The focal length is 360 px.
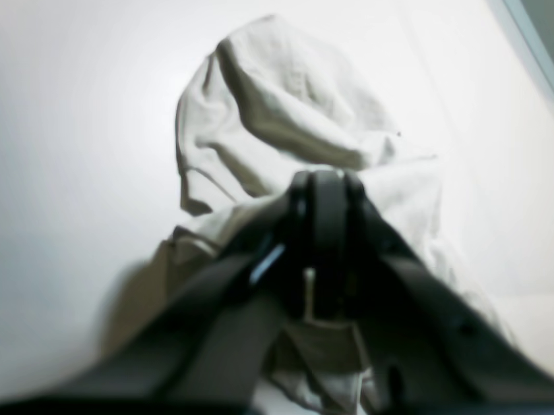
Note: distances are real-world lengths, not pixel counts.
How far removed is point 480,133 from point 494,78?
116 millimetres

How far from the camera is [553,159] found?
59.0 centimetres

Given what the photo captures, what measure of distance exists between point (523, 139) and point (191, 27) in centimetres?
52.8

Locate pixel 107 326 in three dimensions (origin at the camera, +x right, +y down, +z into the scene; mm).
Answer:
(-91, 65, 205)

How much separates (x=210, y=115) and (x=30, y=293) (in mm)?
139

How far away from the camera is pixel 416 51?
404 millimetres

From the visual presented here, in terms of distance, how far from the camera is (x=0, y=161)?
196mm

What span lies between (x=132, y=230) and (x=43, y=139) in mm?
65

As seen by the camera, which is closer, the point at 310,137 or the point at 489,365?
the point at 489,365

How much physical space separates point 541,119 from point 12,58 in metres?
0.717

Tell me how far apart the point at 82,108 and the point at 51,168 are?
0.039 meters

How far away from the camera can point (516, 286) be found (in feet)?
1.493

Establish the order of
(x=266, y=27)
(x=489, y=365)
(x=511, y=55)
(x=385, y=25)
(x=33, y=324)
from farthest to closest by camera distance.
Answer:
(x=511, y=55)
(x=385, y=25)
(x=266, y=27)
(x=33, y=324)
(x=489, y=365)

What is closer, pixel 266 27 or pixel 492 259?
pixel 266 27

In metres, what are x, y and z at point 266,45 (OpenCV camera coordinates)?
(-0.006, -0.116, 0.261)

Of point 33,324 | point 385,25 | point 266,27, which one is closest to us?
point 33,324

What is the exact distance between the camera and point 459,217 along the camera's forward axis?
15.75 inches

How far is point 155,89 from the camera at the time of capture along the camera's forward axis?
241 mm

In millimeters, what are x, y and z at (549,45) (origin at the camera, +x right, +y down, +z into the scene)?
(521, -312, 631)

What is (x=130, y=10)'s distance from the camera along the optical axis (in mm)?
241

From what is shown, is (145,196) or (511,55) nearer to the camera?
(145,196)

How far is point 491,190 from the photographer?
450mm

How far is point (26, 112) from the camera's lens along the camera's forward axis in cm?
20.5
